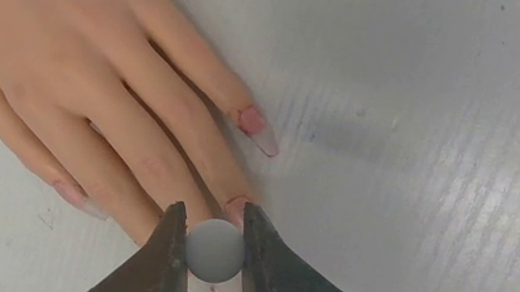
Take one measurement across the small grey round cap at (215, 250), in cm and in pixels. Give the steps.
Actual size ~ 1.6 cm
Endpoints: (215, 219), (215, 283)
Size in the image = 283 - 219 = 64 px
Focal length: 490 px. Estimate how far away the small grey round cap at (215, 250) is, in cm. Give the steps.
Depth = focal length * actual size / size in the image = 490 * 1.6 / 64 = 12.2 cm
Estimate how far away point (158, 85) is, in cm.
16.7
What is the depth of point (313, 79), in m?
0.17
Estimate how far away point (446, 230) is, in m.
0.17
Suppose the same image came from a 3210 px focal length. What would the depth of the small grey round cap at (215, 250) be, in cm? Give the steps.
Depth = focal length * actual size / size in the image = 3210 * 1.6 / 64 = 80.2 cm
